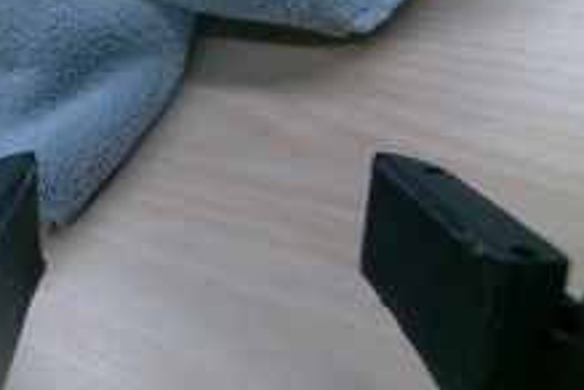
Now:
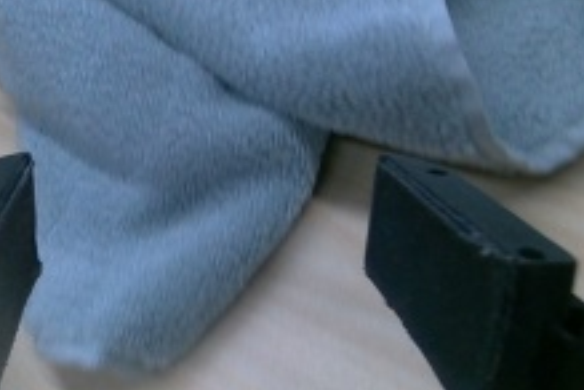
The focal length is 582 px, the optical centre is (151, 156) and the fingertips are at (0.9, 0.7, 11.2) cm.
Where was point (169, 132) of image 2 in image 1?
[49, 17]
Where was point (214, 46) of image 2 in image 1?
out of view
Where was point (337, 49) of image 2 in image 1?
out of view
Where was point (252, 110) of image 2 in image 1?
out of view
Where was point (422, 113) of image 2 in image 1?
out of view
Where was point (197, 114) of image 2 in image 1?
[74, 0]
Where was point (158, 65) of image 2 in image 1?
out of view
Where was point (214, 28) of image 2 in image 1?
out of view
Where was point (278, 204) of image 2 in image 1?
[154, 77]
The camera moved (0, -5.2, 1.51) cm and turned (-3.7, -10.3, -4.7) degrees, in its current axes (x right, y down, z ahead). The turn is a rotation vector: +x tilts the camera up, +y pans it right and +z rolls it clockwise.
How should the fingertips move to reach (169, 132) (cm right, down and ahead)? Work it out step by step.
Match in image 1: (49, 17)
Lens distortion: small
Without the rotation = (49, 17) rotated by (3.7, 10.3, 4.7) degrees = (167, -25)
Parallax in y = -25 - 132 = -157 px
Pixels from centre = -25 - 156 = -181 px
Depth = (focal length * move down - pixels from centre * move ahead) / parallax = (582 * (-5.2) - (-181) * 1.51) / (-157) = (-3026.4 - (-273.31)) / (-157) = -2753.09 / (-157) = 17.5 cm
Right of the camera = (x - centre x) * depth / focal length = (169 - 151) * 17.5 / 582 = 0.5 cm
Down from the camera = (y - centre y) * depth / focal length = (132 - 156) * 17.5 / 582 = -0.7 cm
From the fingertips = (right, down, depth) - fingertips = (0.5, -0.7, 17.5) - (0.9, 0.7, 11.2) = (-0.4, -1.4, 6.3) cm
If I closed now, would that point be between the fingertips? no
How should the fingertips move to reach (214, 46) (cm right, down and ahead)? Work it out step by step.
Match in image 1: out of view, so can't triangulate
Depth by eye: about 18.1 cm
Right of the camera = (x - centre x) * depth / focal length = (214 - 151) * 18.1 / 582 = 2.0 cm
Down from the camera = (y - centre y) * depth / focal length = (46 - 156) * 18.1 / 582 = -3.4 cm
From the fingertips = (right, down, depth) - fingertips = (2.0, -3.4, 18.1) - (0.9, 0.7, 11.2) = (1.1, -4.1, 6.9) cm
If I closed now, would that point be between the fingertips? no
